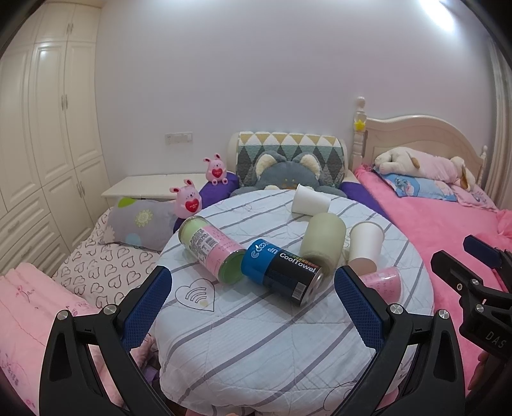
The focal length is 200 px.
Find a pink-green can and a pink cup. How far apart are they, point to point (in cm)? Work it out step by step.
Pink-green can: at (211, 248), depth: about 29.1 cm
Pink cup: at (384, 283), depth: about 21.0 cm
Offset in the image plane: about 24.5 cm
Depth offset = 29.1 - 21.0 = 8.1 cm
Straight-line distance = sqrt(offset in the image plane^2 + depth offset^2) = sqrt(24.5^2 + 8.1^2) = 25.8 cm
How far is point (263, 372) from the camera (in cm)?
17.2
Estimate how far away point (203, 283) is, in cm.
29.8
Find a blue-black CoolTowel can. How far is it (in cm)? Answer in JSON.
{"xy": [281, 272], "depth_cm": 25.6}
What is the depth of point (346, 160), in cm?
109.6
